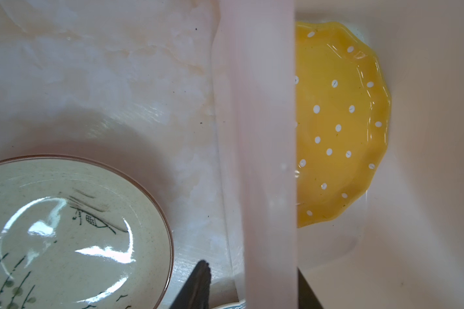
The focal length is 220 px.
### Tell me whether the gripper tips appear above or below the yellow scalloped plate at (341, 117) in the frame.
The gripper tips appear below the yellow scalloped plate at (341, 117) in the frame.

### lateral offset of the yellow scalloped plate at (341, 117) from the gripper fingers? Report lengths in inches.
Just about 4.3 inches to the right.

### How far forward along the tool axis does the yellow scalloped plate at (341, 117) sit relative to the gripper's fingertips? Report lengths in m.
About 0.168 meters.

